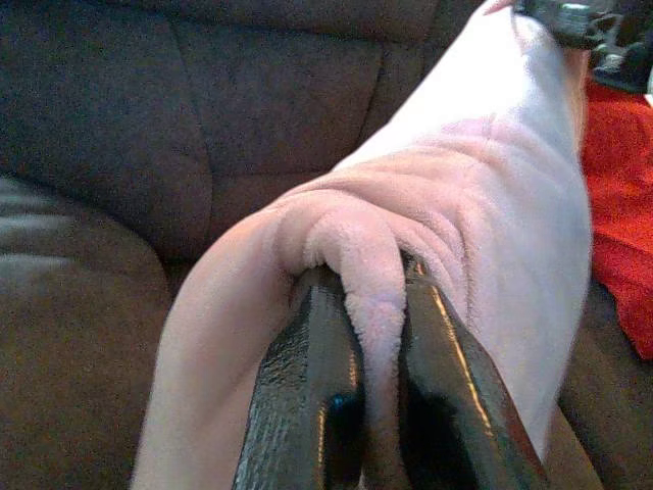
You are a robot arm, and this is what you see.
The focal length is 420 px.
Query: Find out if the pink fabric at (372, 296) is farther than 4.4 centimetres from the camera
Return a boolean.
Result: true
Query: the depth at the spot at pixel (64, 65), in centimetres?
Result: 44.8 centimetres
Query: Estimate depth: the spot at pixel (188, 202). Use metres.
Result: 0.550 metres
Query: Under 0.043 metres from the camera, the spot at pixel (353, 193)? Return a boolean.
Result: false
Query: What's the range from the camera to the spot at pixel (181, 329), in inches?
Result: 3.9 inches
